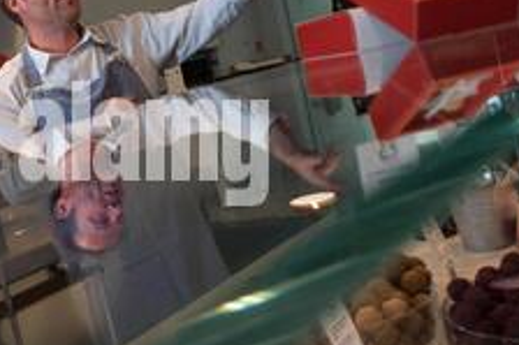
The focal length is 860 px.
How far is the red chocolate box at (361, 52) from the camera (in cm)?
124.3
